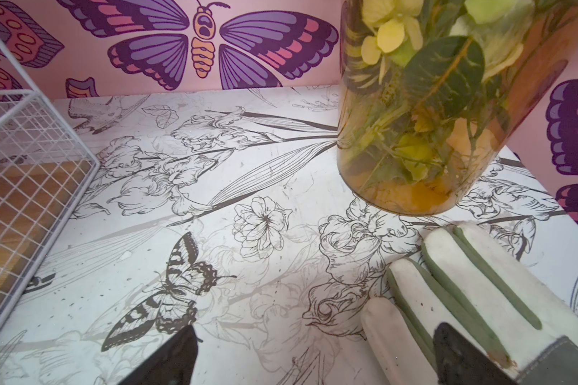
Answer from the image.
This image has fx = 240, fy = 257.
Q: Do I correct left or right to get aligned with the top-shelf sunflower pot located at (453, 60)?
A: Right
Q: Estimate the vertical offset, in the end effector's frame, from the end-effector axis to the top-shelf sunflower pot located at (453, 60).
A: 9.4 cm up
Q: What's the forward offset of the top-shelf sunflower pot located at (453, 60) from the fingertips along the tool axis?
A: 8.7 cm
